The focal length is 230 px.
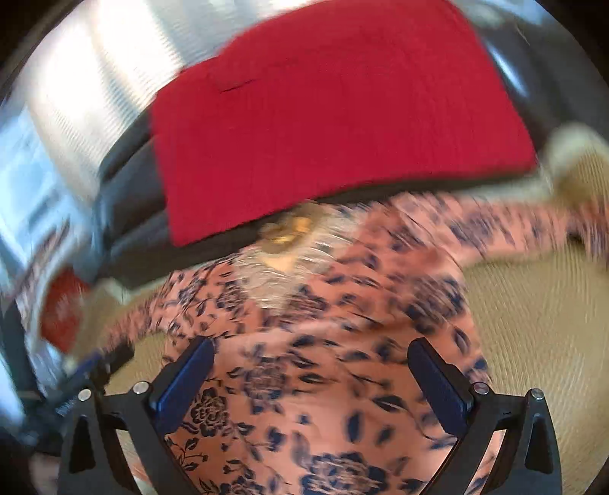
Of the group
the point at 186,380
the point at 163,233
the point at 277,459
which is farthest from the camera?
the point at 163,233

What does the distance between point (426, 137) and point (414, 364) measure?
403 mm

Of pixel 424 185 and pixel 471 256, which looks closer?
pixel 471 256

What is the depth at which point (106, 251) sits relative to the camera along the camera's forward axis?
0.684m

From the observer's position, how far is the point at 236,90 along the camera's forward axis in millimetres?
396

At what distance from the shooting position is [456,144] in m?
0.325

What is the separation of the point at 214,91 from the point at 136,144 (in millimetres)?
338

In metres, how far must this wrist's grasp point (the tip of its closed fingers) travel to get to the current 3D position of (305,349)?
0.136

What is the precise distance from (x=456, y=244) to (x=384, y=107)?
0.279 meters

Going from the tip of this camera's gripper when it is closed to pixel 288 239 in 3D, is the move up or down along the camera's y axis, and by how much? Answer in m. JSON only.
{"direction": "up", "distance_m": 0.081}

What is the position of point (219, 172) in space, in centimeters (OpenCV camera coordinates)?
(-19.2, -20.6, 46.6)

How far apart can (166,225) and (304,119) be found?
456 millimetres

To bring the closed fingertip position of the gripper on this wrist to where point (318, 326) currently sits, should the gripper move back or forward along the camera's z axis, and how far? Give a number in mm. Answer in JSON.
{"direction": "forward", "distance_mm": 135}

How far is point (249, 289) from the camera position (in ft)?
1.196

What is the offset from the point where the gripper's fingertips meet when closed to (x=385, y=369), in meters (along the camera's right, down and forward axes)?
(0.077, 0.066, 0.076)

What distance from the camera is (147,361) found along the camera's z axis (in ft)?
1.178

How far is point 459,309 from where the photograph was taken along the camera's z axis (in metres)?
0.209

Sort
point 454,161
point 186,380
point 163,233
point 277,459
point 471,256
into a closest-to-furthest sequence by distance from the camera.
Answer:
point 186,380 < point 277,459 < point 471,256 < point 454,161 < point 163,233

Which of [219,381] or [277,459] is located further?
[219,381]

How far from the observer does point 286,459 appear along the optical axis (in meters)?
0.177

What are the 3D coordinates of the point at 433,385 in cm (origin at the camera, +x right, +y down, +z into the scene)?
(5.4, 5.1, 8.0)

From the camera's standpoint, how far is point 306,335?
26.1 cm

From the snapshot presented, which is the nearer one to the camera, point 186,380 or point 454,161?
point 186,380

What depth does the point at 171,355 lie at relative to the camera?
0.338 m

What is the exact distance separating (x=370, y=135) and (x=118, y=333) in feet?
2.589

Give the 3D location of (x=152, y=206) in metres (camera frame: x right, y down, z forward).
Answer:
(-0.458, -0.175, 0.578)

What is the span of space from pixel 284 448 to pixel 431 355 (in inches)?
7.61
